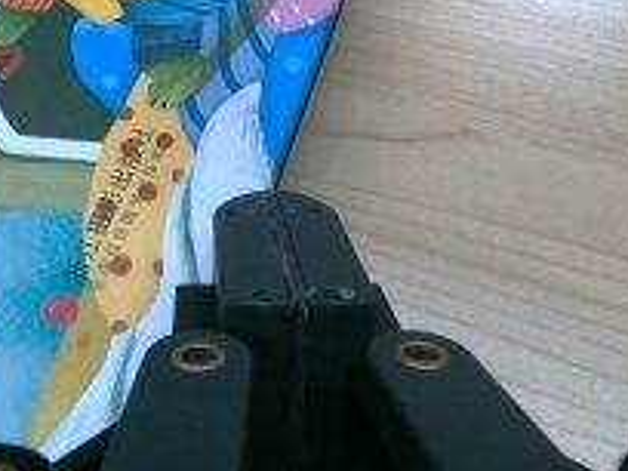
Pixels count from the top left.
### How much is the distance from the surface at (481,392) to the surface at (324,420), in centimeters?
~1.9 cm

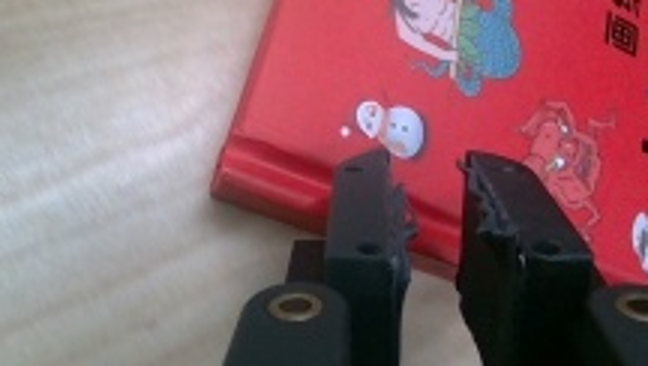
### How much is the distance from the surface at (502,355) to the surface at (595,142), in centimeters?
~5.8 cm

